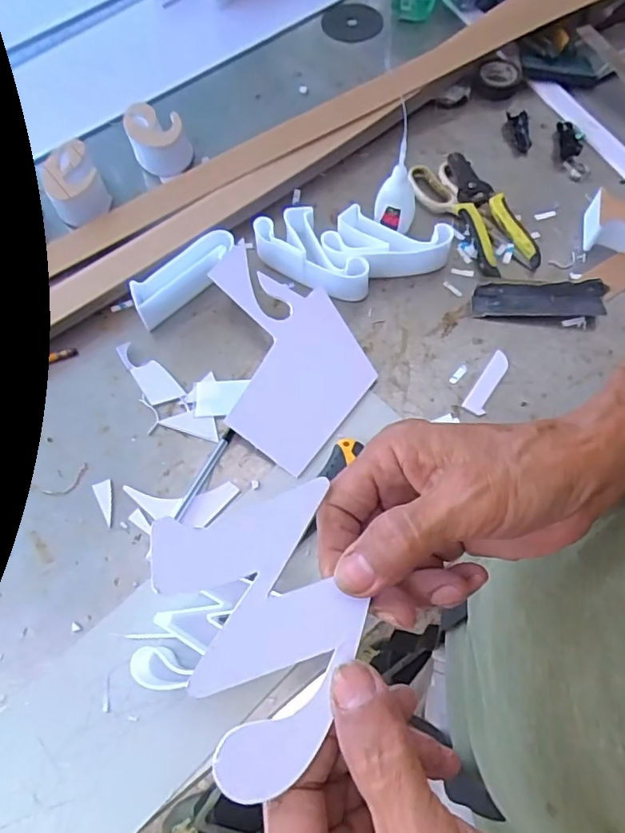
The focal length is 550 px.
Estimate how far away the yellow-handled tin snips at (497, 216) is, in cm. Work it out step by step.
Edges: (450, 153), (536, 270)
Physical size ~ 16.7 cm
Size in pixels = sqrt((536 - 450)**2 + (270 - 153)**2) = 145 px
Depth = focal length * physical size / size in pixels = 550 * 16.7 / 145 = 63.3 cm
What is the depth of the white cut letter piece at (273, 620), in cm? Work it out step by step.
Edges: (170, 519), (263, 803)
Physical size ~ 11.9 cm
Size in pixels = sqrt((263 - 170)**2 + (803 - 519)**2) = 299 px
Depth = focal length * physical size / size in pixels = 550 * 11.9 / 299 = 21.9 cm
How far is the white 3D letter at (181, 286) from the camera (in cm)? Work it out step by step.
Edges: (134, 306), (234, 243)
Physical size ~ 12.8 cm
Size in pixels = sqrt((234 - 134)**2 + (306 - 243)**2) = 118 px
Depth = focal length * physical size / size in pixels = 550 * 12.8 / 118 = 59.7 cm
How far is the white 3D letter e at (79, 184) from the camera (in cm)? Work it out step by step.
Edges: (55, 150), (92, 221)
Physical size ~ 9.5 cm
Size in pixels = sqrt((92 - 55)**2 + (221 - 150)**2) = 80 px
Depth = focal length * physical size / size in pixels = 550 * 9.5 / 80 = 65.3 cm
